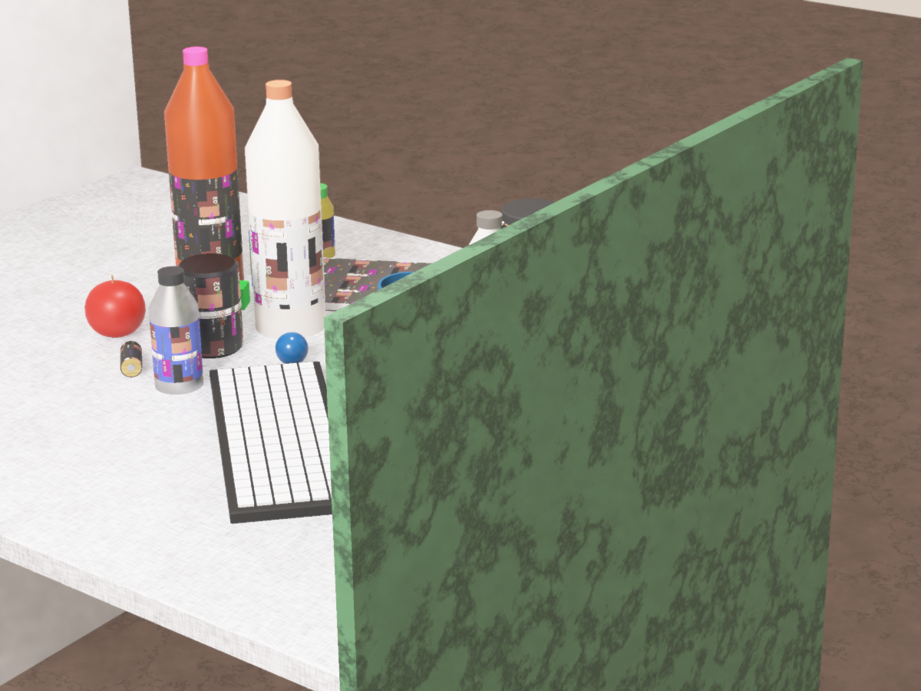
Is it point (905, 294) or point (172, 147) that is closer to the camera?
point (172, 147)

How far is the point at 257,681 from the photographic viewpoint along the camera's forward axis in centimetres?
310.3

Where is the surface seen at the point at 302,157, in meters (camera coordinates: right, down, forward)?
(-0.187, -0.223, 2.370)

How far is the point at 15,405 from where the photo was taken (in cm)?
229.2

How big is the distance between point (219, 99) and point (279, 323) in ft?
0.996

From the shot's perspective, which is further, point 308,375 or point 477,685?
point 308,375

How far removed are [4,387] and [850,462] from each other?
190.9 cm

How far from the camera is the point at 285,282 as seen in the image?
7.953 feet

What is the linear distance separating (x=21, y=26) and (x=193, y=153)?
1.535ft

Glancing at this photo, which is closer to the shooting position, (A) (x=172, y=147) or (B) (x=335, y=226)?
(A) (x=172, y=147)

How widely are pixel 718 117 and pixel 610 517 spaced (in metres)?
3.833

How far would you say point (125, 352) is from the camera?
7.757 ft

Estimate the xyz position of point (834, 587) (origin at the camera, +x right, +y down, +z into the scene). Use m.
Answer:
(0.624, 0.404, 3.339)

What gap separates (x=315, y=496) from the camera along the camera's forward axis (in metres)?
2.042

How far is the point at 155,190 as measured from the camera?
116.99 inches

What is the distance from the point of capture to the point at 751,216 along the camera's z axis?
2154 mm

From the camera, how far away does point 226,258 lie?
240.4 cm
